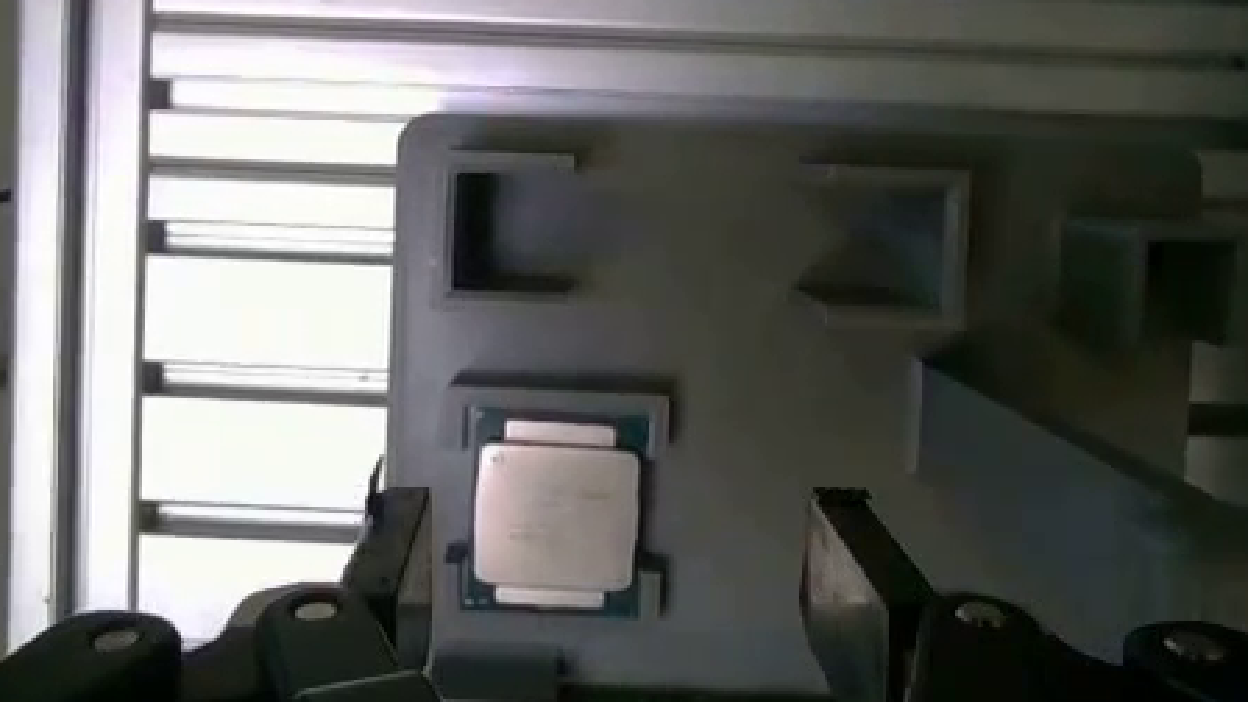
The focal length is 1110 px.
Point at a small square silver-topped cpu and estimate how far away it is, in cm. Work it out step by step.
Location: (552, 536)
Edges: (473, 521), (637, 531)
Apparent size = √((637 − 473)² + (531 − 521)²) = 164 px
Actual size ≈ 4.3 cm
Distance = focal length × actual size ÷ apparent size = 1110 × 4.3 ÷ 164 = 29.1 cm
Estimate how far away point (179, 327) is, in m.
0.307
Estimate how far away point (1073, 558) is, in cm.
20.1
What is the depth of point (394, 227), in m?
0.297
